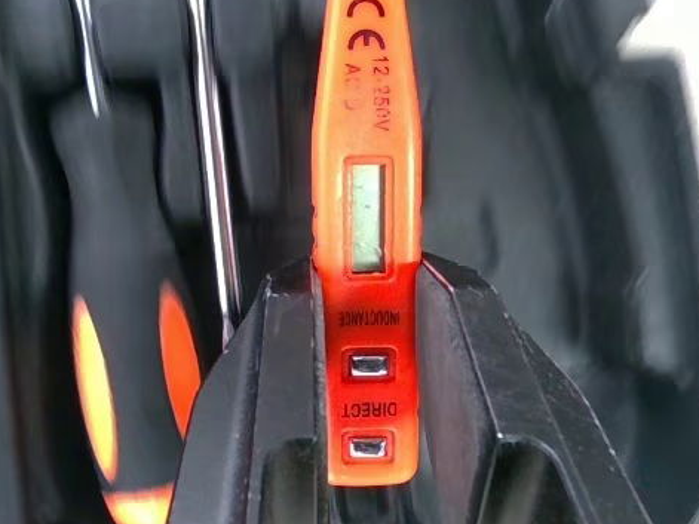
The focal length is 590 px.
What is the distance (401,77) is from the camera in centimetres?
8.6

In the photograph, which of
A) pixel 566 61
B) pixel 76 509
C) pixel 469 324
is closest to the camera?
pixel 469 324

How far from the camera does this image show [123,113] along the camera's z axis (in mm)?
111

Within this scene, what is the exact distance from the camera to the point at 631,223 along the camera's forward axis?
0.407 ft

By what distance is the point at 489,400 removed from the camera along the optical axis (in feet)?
0.209

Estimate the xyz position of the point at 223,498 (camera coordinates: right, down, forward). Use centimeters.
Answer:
(-1.2, 2.2, 5.5)

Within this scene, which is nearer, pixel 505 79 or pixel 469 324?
pixel 469 324

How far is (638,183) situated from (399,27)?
67 mm

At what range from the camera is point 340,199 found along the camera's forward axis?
8.8 cm

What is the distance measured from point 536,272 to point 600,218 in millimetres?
18

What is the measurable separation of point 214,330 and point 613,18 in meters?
0.103

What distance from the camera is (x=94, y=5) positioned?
4.39 inches

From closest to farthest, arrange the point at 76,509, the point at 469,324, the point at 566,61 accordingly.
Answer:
1. the point at 469,324
2. the point at 76,509
3. the point at 566,61

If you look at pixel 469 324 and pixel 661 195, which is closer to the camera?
pixel 469 324

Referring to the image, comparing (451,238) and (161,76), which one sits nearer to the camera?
(161,76)

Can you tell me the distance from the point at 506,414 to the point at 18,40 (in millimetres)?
110

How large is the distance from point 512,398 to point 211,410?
32mm

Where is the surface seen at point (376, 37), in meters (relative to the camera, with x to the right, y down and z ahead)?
(0.004, -0.033, 0.085)

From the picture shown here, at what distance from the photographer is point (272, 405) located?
0.204 ft

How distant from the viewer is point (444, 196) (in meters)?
0.135

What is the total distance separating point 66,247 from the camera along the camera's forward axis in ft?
0.357

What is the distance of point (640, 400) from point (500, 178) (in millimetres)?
55

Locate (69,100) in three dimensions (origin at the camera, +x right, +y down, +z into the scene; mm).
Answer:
(-55, -32, 111)
